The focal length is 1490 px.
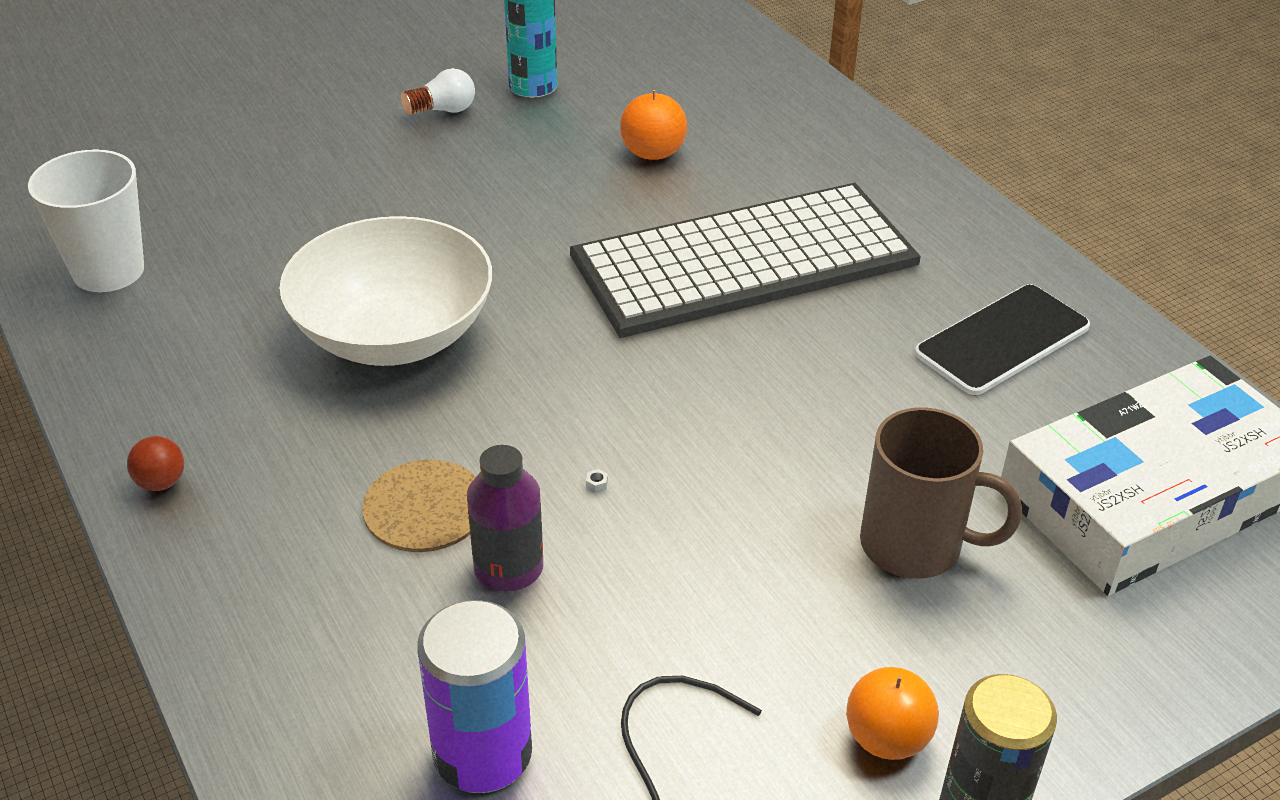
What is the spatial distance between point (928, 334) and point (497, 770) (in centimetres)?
58.8

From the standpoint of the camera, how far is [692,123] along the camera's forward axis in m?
1.583

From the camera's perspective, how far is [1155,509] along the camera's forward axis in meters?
1.094

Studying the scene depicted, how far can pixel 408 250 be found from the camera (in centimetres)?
135.6

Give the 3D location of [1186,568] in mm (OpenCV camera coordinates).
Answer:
(411, 127, 1124)

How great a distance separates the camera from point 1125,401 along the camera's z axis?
3.875ft

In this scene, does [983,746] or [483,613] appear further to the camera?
[483,613]

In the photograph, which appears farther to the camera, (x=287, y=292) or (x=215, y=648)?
(x=287, y=292)

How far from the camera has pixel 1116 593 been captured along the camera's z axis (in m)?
1.105

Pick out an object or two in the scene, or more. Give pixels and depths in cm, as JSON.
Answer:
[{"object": "box", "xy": [1151, 473], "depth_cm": 112.1}, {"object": "ball", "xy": [155, 463], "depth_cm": 114.5}]

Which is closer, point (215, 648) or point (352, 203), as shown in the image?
point (215, 648)

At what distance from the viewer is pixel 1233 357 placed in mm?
2714

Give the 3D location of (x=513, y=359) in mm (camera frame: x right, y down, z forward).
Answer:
(-110, -35, 1296)

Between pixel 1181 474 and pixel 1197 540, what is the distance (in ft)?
0.168

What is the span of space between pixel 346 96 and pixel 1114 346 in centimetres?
84.3

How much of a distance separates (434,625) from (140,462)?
353mm

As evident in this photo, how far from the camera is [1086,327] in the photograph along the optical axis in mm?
1325

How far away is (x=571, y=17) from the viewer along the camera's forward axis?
5.754 feet
